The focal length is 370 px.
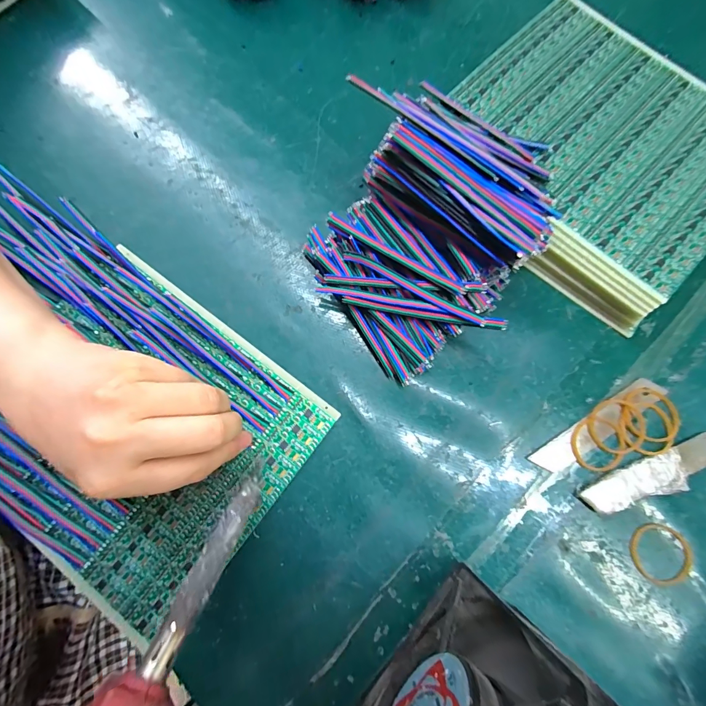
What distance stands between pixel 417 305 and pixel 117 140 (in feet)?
0.864

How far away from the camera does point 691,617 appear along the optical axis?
0.685 ft

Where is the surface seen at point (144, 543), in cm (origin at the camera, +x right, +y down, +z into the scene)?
(-12.0, 11.0, 21.6)

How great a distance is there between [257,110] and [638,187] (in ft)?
0.900

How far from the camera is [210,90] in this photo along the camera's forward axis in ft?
0.962

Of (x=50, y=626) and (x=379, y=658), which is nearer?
(x=379, y=658)

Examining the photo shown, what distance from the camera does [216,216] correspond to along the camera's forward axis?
0.273 metres

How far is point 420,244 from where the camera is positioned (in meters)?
0.231

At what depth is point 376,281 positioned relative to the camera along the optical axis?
0.235 m

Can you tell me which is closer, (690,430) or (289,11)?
(690,430)

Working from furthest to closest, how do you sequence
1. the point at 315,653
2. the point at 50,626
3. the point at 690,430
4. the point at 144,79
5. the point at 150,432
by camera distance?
the point at 144,79
the point at 50,626
the point at 690,430
the point at 315,653
the point at 150,432

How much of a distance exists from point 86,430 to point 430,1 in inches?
16.29

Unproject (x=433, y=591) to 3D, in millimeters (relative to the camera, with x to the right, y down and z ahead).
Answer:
(45, 134, 210)

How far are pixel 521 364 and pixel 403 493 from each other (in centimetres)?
11.2

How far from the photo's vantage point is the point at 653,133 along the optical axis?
0.255 meters

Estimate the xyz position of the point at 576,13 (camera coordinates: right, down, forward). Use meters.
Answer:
(0.168, -0.255, 0.280)

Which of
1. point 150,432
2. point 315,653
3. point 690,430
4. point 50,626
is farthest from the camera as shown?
point 50,626

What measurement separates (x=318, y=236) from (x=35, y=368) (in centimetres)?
17.0

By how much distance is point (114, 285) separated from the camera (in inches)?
9.74

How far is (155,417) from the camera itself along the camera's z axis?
0.170m

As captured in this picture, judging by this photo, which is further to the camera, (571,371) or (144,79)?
(144,79)

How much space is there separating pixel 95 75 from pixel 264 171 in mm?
163

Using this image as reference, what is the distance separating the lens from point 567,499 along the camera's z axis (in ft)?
0.738
